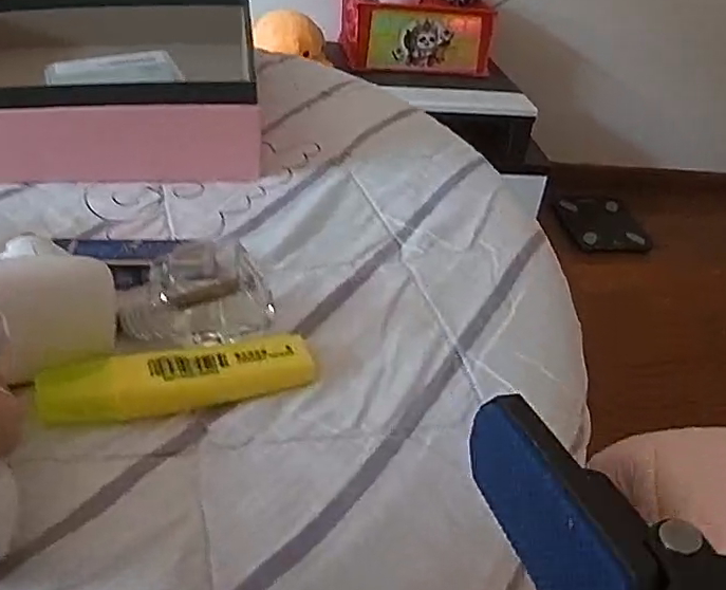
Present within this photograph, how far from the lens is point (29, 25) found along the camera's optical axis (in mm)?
472

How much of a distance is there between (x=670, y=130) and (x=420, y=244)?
186.9 cm

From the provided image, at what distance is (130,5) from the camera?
485mm

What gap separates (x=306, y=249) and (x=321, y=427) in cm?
10.7

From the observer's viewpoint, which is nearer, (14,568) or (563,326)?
(14,568)

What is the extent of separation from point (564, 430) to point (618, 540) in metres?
0.175

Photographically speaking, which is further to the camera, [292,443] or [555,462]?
[292,443]

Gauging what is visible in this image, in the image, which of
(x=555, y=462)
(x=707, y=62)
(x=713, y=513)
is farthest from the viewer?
(x=707, y=62)

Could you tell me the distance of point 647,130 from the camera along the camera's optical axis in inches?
72.53

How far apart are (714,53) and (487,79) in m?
0.924

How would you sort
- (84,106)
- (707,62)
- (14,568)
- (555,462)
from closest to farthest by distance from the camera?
1. (555,462)
2. (14,568)
3. (84,106)
4. (707,62)

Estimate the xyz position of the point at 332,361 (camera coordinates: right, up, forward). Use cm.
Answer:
(-1.2, -2.6, 25.7)

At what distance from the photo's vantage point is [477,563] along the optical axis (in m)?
0.197

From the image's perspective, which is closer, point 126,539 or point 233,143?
point 126,539

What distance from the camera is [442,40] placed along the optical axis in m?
1.344

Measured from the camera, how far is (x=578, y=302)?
1485mm

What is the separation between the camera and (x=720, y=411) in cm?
126.0

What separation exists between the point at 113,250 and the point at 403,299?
131 millimetres

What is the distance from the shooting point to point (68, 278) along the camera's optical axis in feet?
0.708

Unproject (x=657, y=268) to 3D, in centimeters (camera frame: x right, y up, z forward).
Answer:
(80.8, 4.9, 164.1)

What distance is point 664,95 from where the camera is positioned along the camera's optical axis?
1776mm

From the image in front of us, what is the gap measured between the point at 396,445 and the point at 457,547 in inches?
1.76

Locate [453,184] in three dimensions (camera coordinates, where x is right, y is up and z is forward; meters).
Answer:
(0.054, 0.062, 0.373)
